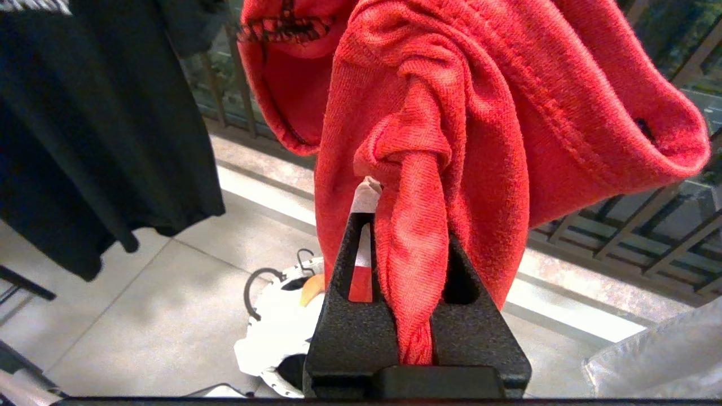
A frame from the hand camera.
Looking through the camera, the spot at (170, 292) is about 1.23 m away.
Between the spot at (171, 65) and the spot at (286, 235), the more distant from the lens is the spot at (286, 235).
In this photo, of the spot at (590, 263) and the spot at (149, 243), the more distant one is the spot at (149, 243).
